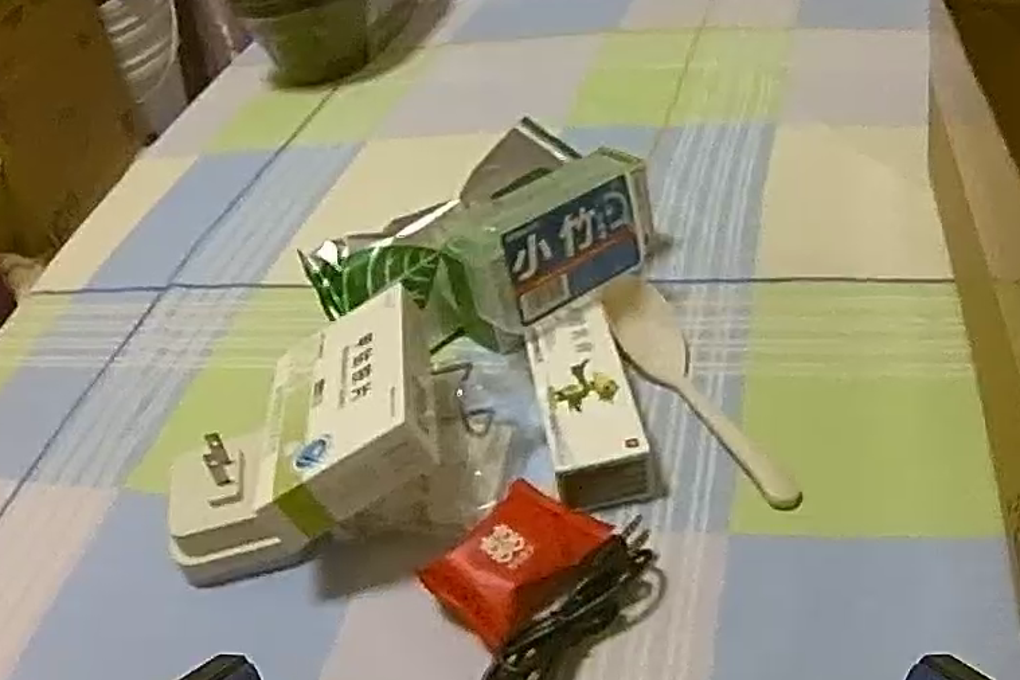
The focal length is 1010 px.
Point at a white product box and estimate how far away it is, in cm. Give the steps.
Pixel: (587, 405)
Edges: (543, 418), (633, 396)
Span in the image = sqrt((633 - 543)^2 + (418 - 396)^2) = 93 px
Real span ≈ 3.8 cm
Depth = focal length * real span / span in the image = 1010 * 3.8 / 93 = 41.3 cm
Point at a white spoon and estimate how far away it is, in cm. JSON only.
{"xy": [647, 332], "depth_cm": 47.6}
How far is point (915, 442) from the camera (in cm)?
40.3
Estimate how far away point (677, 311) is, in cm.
49.2
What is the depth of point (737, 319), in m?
0.48
